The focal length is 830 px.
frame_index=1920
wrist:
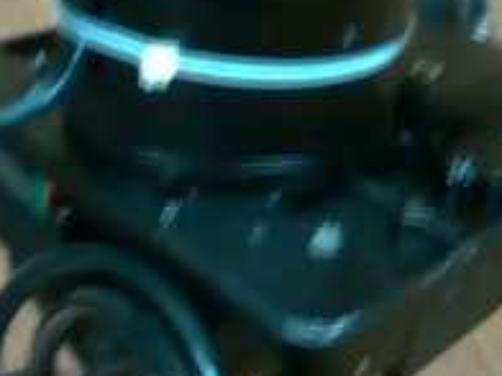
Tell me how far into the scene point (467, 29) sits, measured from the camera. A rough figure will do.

18 cm.

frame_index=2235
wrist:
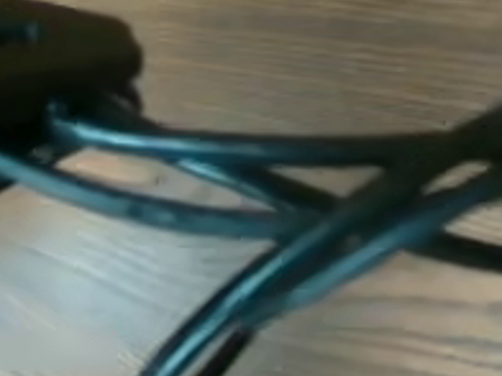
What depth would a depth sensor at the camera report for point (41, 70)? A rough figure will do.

12 cm.

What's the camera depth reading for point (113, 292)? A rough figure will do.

52 cm.

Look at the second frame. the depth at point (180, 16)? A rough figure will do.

43 cm.

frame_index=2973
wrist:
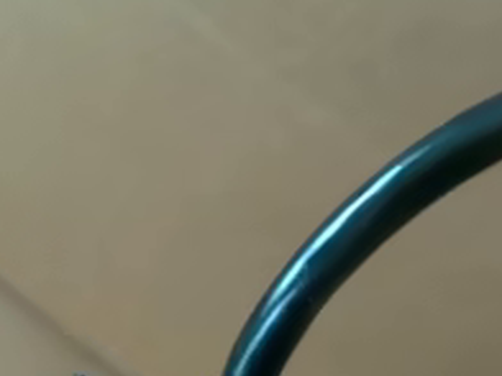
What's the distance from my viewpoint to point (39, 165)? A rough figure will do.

85 cm.

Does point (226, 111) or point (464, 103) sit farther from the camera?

Point (226, 111).

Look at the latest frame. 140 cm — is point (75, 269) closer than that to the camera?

Yes.

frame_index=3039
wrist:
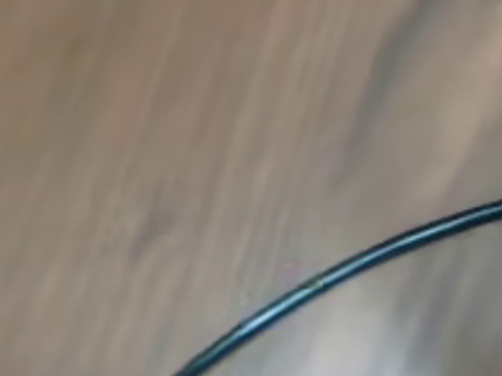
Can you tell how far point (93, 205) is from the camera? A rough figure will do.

29 cm.

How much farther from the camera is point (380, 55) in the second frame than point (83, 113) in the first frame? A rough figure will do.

22 cm.

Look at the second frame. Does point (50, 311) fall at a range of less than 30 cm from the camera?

No.

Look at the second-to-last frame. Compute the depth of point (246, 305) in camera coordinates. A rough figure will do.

84 cm.

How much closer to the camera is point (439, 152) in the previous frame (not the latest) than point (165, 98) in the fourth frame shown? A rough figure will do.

20 cm.

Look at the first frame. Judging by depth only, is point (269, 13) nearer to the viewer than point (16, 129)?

Yes.

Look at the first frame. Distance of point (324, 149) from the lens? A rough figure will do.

13 cm.

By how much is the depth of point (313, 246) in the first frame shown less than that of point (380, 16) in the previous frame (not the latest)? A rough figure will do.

39 cm.

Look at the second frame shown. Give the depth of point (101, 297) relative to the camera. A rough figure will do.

54 cm.

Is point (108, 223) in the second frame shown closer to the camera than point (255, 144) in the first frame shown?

No.

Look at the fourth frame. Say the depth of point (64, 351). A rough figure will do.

28 cm.

